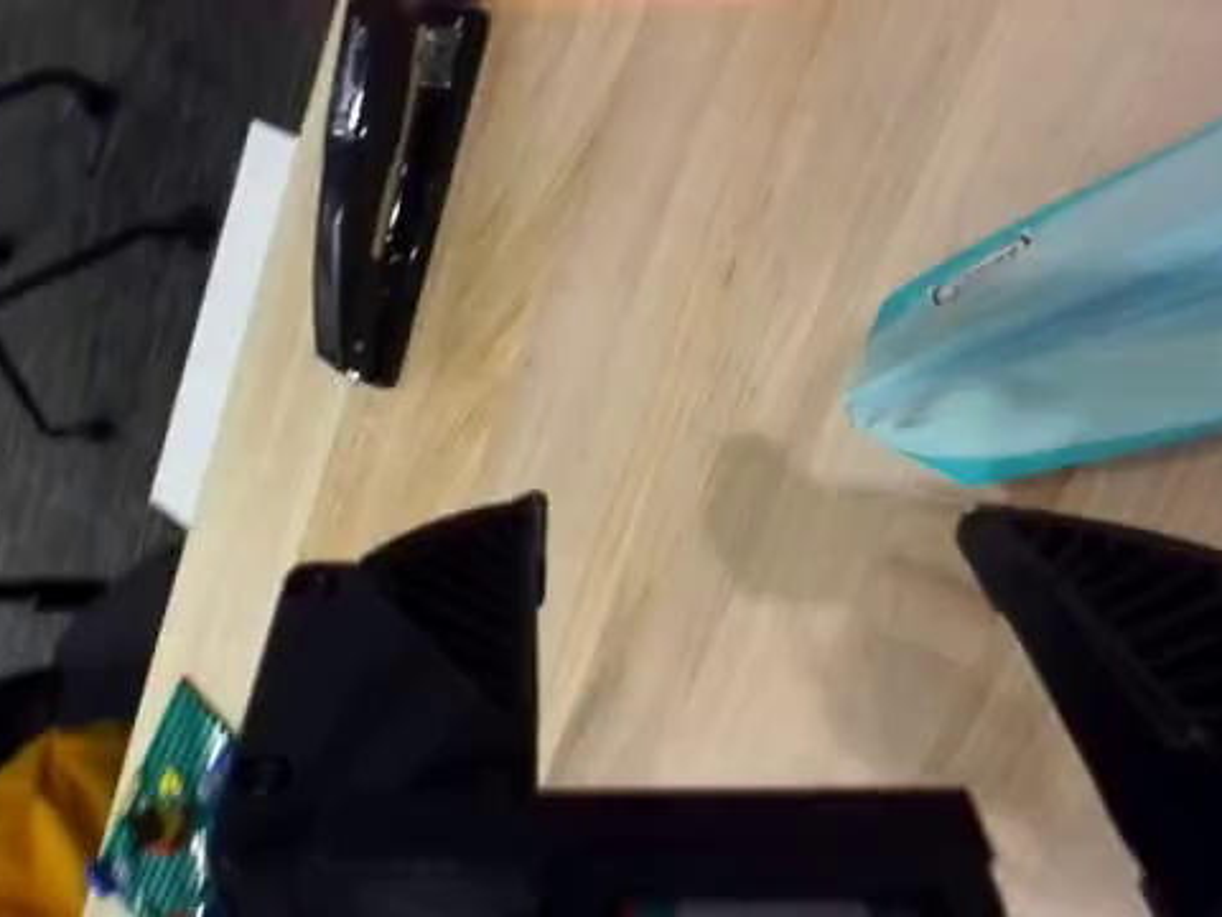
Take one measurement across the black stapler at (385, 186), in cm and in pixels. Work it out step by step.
Real size ≈ 6.2 cm
Endpoints: (322, 174), (447, 198)
Size in pixels = √((447 - 322)² + (198 - 174)²) = 127 px
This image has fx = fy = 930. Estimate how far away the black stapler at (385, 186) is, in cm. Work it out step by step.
Depth = focal length · real size / size in pixels = 930 · 6.2 / 127 = 45.4 cm
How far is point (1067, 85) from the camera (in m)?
0.319
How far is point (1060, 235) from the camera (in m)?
0.275
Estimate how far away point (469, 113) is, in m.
0.445
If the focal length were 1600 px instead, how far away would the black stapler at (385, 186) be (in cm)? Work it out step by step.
Depth = focal length · real size / size in pixels = 1600 · 6.2 / 127 = 78.1 cm
